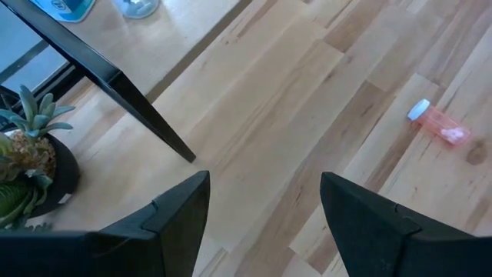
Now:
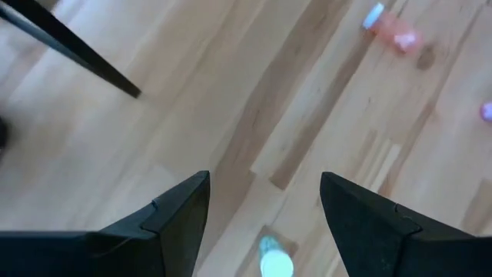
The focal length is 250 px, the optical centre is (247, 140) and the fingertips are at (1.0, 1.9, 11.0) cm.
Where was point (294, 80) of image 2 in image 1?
[339, 161]
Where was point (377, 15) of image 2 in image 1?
[422, 108]
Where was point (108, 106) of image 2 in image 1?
[164, 167]
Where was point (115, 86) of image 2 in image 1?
[174, 150]
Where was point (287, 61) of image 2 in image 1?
[332, 142]
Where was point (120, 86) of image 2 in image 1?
[178, 150]
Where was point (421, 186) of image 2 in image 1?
out of view
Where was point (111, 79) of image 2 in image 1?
[172, 144]
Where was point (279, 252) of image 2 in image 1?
out of view
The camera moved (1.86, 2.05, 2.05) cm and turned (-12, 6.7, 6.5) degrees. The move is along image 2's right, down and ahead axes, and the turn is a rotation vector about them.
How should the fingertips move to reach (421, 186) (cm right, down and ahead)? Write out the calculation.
In image 1: out of view, so can't triangulate
Depth ~ 27.3 cm
Right of the camera ~ 19.2 cm
Down from the camera ~ 5.0 cm
From the fingertips = (right, down, depth) - fingertips = (19.2, 5.0, 27.3) - (1.0, 1.9, 11.0) = (18.2, 3.1, 16.3) cm
Would closing now pinch that exact spot? no
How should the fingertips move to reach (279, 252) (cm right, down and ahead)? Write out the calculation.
In image 1: out of view, so can't triangulate
Depth ~ 20.3 cm
Right of the camera = (x - centre x) * depth / focal length = (279 - 247) * 20.3 / 250 = 2.6 cm
Down from the camera = (y - centre y) * depth / focal length = (252 - 140) * 20.3 / 250 = 9.1 cm
From the fingertips = (right, down, depth) - fingertips = (2.6, 9.1, 20.3) - (1.0, 1.9, 11.0) = (1.6, 7.2, 9.3) cm
Would closing now pinch that exact spot? no
